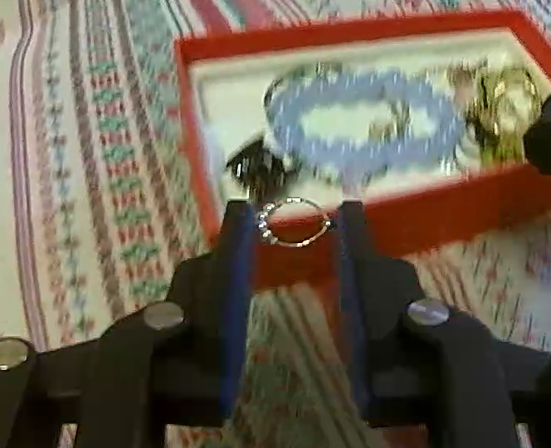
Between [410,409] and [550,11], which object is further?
[550,11]

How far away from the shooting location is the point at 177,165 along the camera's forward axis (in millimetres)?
233

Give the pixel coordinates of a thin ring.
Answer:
(295, 222)

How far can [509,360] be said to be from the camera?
0.078 metres

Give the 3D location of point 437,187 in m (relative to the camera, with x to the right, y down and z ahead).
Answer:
(0.055, -0.011, 0.168)

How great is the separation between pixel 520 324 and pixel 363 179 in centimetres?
9.6

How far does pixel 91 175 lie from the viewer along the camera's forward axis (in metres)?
0.222

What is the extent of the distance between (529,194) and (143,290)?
16.3cm

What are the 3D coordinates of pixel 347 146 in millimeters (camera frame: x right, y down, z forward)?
(28, -30, 196)

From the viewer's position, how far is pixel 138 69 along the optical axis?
0.254m

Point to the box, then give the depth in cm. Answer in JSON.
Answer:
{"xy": [230, 57], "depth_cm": 20.9}

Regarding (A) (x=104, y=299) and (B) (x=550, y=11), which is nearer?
(A) (x=104, y=299)

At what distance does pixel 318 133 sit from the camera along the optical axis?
0.198 meters

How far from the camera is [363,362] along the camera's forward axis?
0.082 metres

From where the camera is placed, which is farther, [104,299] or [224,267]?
[104,299]

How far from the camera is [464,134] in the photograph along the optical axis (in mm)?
203

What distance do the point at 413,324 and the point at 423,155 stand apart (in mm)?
127

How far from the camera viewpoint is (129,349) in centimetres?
7.6

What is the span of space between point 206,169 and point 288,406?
0.302 ft
